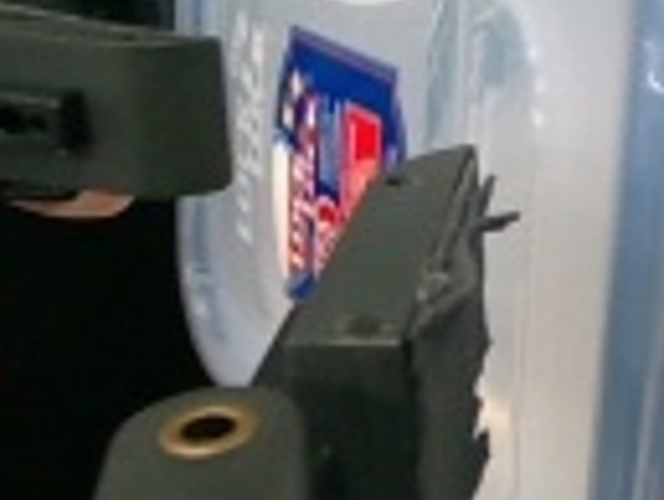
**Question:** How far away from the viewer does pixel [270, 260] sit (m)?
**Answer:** Around 0.189 meters.

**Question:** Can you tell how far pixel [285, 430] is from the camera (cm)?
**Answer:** Its depth is about 6.7 centimeters.

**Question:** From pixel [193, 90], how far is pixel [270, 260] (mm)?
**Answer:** 33 millimeters

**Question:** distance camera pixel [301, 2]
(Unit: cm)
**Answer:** Roughly 17.0 centimeters from the viewpoint.

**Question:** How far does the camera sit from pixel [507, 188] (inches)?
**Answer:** Pixel [507, 188] sits about 4.5 inches away.

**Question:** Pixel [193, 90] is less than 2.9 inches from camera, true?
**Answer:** No

